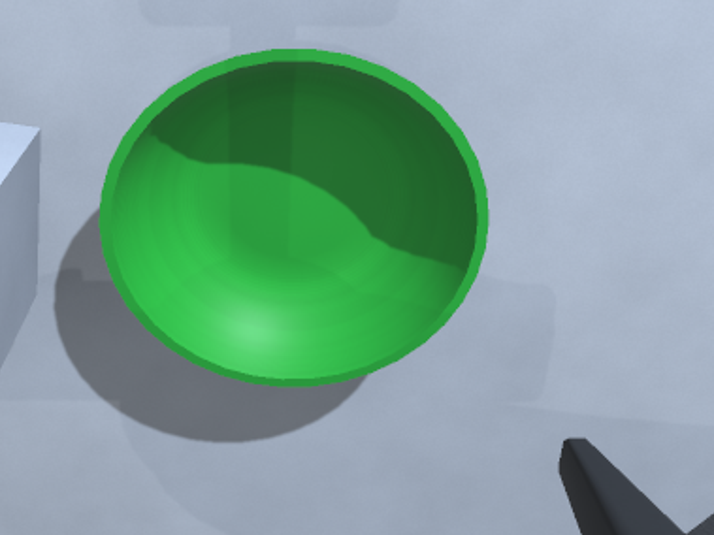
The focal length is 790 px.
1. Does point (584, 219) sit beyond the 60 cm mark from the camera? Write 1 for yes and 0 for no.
0
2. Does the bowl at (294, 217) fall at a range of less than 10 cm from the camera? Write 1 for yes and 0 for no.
0
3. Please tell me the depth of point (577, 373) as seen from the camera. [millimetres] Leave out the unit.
275
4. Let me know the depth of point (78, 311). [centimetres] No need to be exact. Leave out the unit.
25
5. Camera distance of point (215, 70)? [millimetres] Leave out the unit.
182
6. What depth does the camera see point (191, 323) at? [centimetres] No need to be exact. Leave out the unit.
23
